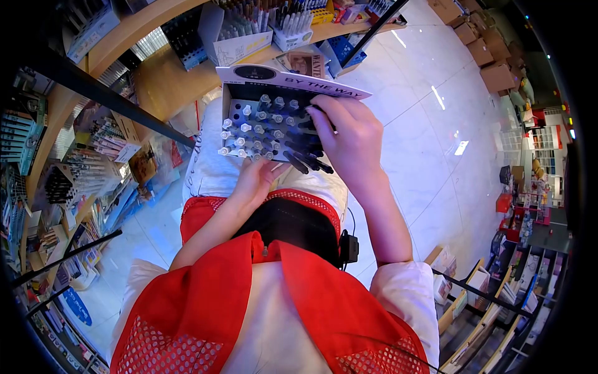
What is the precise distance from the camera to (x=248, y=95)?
27.2 cm

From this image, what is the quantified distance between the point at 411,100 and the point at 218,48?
1.459m

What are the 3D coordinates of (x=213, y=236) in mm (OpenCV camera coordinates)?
(-129, 87, 310)

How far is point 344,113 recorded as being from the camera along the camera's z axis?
0.174 meters

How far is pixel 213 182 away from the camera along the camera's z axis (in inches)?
15.40

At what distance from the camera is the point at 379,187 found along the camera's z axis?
8.35 inches

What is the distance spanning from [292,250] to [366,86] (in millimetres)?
1235

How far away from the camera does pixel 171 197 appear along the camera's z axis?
2.885ft

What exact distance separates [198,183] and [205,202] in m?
0.045

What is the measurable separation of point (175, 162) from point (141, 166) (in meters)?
0.215

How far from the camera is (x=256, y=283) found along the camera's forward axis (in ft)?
0.686

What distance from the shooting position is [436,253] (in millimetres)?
1173

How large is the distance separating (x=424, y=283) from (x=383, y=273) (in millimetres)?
74

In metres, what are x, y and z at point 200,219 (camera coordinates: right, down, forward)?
(-0.196, 0.074, 0.394)

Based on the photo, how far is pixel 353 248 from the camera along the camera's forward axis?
48.3cm

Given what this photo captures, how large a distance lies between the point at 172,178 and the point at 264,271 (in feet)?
2.590

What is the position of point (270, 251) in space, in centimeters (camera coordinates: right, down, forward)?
(-2.5, 9.3, 26.4)

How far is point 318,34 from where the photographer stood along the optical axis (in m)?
0.500
